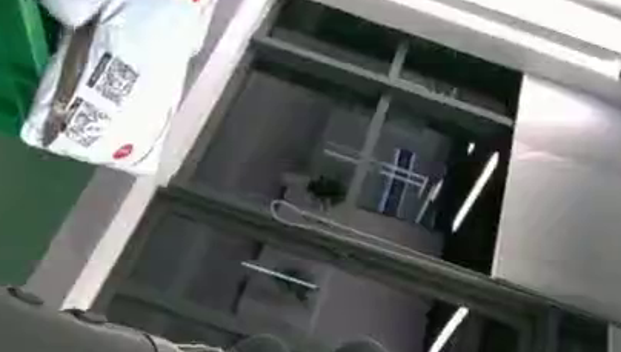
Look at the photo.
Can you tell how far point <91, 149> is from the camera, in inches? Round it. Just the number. 21
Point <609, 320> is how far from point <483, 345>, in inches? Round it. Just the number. 23
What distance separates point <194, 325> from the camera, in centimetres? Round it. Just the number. 286
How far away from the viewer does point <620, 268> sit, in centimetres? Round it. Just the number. 302
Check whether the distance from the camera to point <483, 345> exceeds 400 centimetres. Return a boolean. false
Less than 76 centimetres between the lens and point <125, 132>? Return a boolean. true
